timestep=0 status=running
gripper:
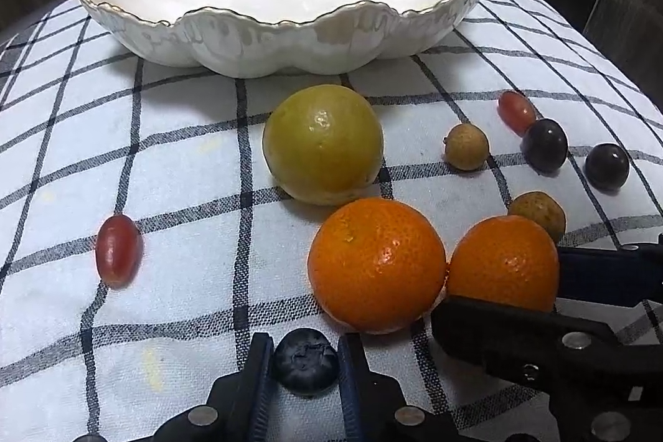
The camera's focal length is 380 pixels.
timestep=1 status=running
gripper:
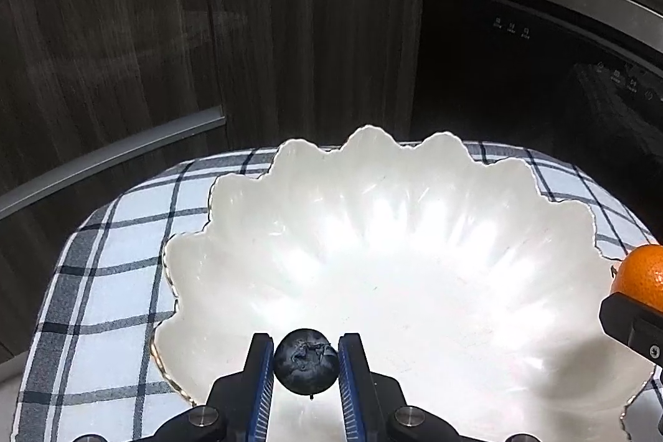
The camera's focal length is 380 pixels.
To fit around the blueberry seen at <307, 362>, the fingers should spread 2.1 cm.
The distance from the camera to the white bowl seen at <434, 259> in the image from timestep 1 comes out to 27.9 cm.
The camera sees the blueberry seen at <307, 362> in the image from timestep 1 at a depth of 11.5 cm.
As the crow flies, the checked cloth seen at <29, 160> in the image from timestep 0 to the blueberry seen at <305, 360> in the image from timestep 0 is 19.7 cm.
